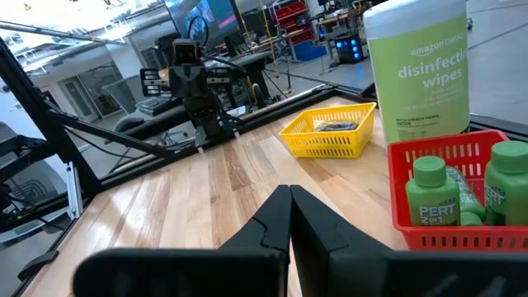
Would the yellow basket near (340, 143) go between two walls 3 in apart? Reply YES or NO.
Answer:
NO.
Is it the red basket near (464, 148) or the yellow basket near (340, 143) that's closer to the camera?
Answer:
The red basket.
